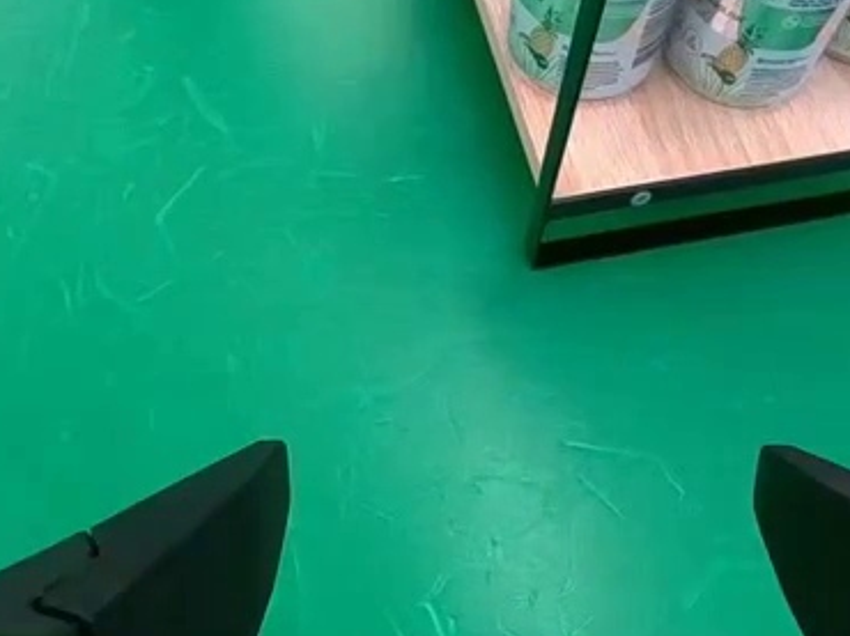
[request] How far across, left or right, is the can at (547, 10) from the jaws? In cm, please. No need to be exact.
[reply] right: 2 centimeters
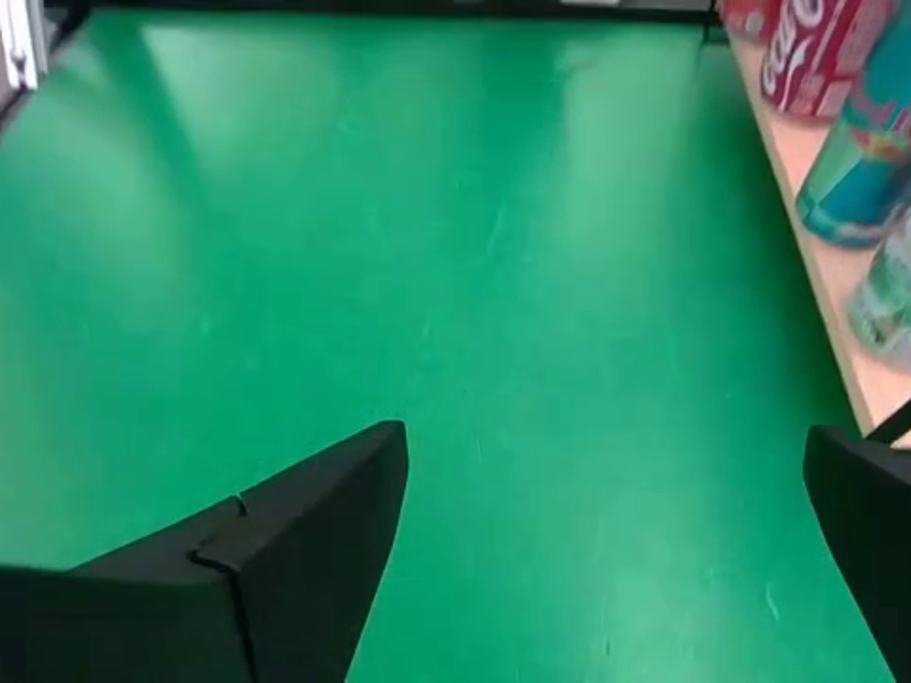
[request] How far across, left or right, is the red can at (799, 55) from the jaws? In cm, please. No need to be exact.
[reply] right: 14 centimeters
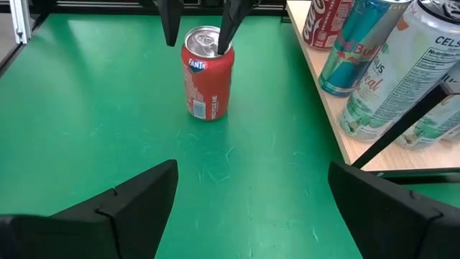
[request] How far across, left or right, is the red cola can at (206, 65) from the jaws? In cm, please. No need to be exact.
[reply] left: 4 centimeters
